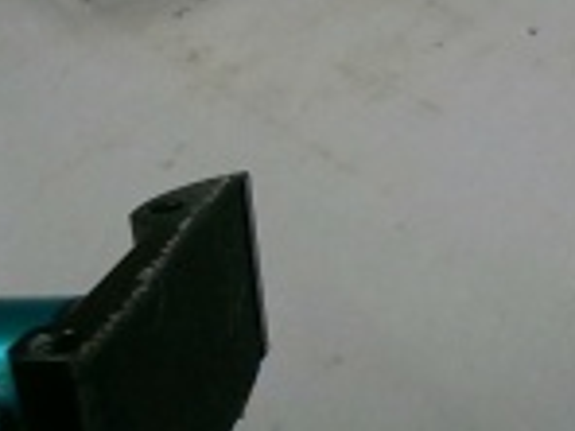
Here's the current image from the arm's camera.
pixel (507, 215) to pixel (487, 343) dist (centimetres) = 2.7
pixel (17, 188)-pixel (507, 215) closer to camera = pixel (507, 215)
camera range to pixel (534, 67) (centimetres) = 17.5
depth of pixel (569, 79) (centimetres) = 17.1
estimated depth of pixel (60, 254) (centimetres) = 17.0
